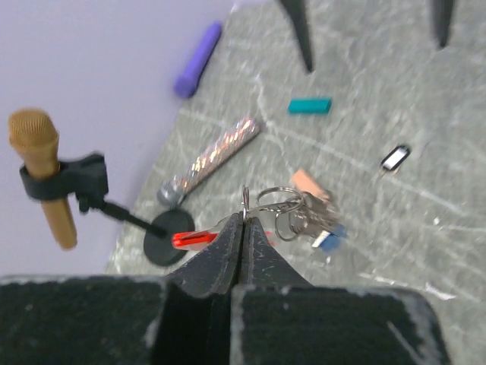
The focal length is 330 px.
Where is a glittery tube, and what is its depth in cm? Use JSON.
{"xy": [175, 189], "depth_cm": 60.2}
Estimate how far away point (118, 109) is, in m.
0.663
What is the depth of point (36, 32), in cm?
53.0
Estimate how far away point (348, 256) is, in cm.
43.3
